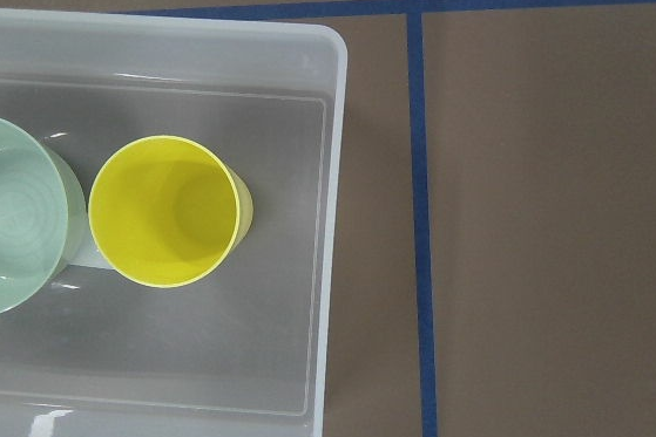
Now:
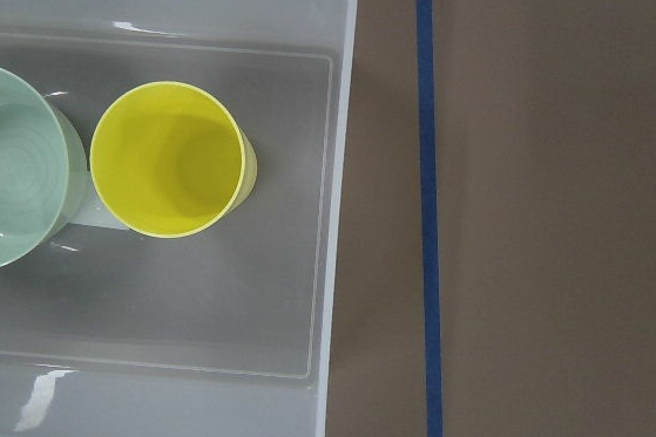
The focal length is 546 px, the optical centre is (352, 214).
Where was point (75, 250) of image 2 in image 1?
[75, 287]
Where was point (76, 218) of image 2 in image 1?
[76, 259]
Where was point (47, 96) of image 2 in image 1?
[46, 141]
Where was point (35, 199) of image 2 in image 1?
[35, 241]
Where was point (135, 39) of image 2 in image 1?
[134, 84]
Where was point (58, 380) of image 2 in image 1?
[57, 419]
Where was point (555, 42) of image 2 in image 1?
[543, 83]
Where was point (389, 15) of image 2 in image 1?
[380, 59]
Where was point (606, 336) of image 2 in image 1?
[598, 371]
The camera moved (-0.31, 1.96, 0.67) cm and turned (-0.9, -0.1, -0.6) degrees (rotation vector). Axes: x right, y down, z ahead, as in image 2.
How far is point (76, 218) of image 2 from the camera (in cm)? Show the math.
In image 1: (76, 259)
Lens distortion: small
With the camera's turn undone = (76, 259) rotated by (0.9, 0.1, 0.6) degrees = (77, 247)
Disparity in y = 247 - 218 = 29 px
Pixels from centre = 247 - 214 = 33 px
Depth = (focal length × move down - pixels from centre × move ahead) / disparity = (546 × 1.96 - 33 × 0.67) / 29 = (1070.16 - 22.11) / 29 = 1048.05 / 29 = 36.1 cm
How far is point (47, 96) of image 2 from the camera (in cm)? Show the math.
In image 1: (46, 141)
Lens distortion: small
With the camera's turn undone = (46, 141) rotated by (0.9, 0.1, 0.6) degrees = (47, 129)
Disparity in y = 129 - 96 = 33 px
Pixels from centre = 129 - 214 = -85 px
Depth = (focal length × move down - pixels from centre × move ahead) / disparity = (546 × 1.96 - (-85) × 0.67) / 33 = (1070.16 - (-56.95)) / 33 = 1127.11 / 33 = 34.2 cm
